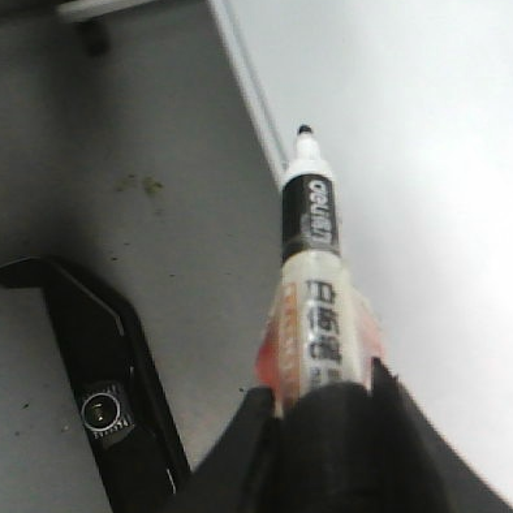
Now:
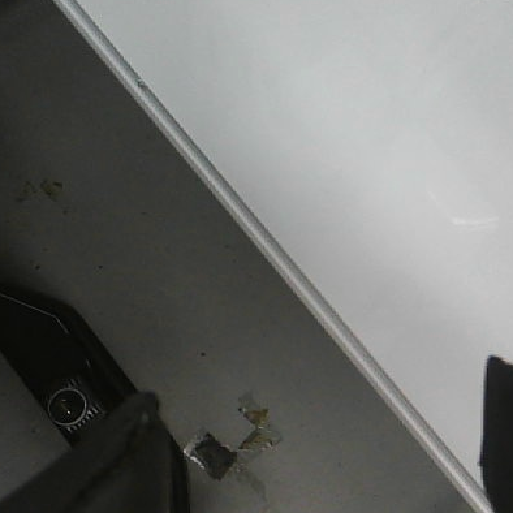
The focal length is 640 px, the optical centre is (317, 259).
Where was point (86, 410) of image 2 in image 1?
[117, 420]
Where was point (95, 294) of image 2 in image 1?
[159, 302]
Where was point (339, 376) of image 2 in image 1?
hidden
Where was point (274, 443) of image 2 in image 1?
hidden
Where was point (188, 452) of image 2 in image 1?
hidden
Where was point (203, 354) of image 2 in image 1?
[242, 394]
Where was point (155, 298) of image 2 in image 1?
[213, 324]
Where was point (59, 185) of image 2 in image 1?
[159, 187]
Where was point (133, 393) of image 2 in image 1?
[164, 412]
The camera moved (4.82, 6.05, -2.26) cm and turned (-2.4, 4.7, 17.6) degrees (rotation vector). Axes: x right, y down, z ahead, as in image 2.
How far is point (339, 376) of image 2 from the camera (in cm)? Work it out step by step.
Match in image 1: hidden, so can't triangulate
Depth by eye: about 113.0 cm
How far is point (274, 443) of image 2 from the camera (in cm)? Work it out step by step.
Match in image 1: hidden, so can't triangulate
Depth by eye: about 109.7 cm
